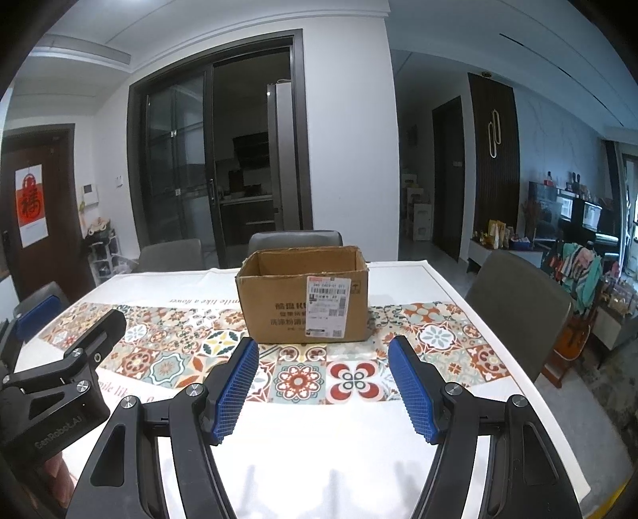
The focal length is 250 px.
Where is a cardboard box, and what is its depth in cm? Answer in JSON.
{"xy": [295, 298], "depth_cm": 42.1}
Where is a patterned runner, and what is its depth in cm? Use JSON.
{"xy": [167, 346], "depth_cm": 45.3}
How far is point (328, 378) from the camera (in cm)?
38.0
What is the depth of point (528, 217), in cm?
200.8
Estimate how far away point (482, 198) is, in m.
2.130
